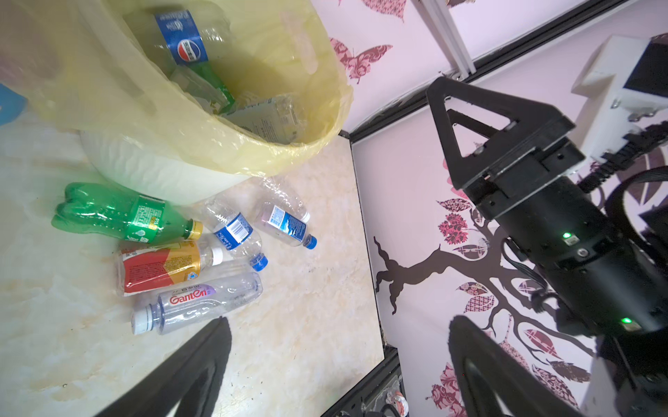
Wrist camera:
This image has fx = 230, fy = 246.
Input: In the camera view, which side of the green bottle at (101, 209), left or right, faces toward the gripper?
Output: right
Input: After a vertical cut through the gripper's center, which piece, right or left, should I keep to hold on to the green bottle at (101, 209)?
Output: left
